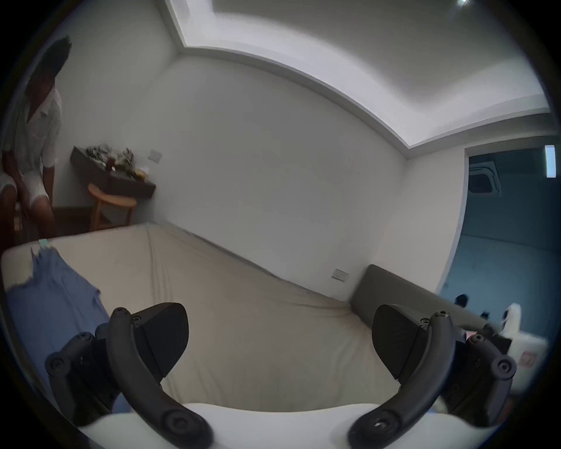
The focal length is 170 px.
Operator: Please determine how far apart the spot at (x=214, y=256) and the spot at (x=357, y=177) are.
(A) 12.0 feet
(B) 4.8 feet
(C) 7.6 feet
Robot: (B)
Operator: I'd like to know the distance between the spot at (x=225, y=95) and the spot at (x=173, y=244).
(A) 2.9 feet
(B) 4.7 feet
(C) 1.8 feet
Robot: (B)
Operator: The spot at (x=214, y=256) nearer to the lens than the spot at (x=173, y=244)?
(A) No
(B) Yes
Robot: (A)
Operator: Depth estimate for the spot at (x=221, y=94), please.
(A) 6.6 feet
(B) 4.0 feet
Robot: (B)
